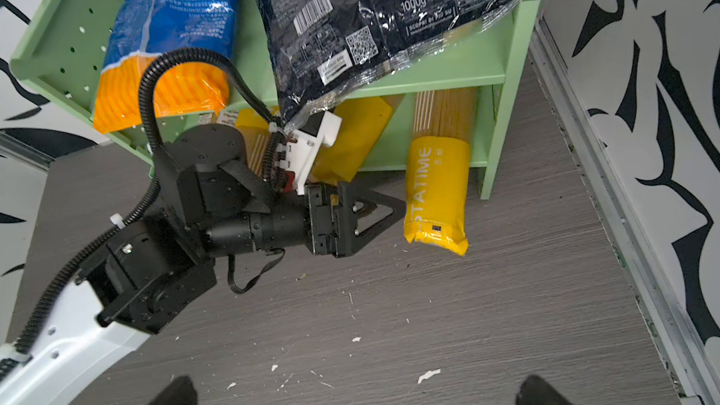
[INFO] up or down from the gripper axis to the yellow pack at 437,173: down
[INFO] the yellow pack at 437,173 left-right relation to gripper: right
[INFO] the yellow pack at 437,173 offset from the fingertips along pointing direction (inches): 12.0
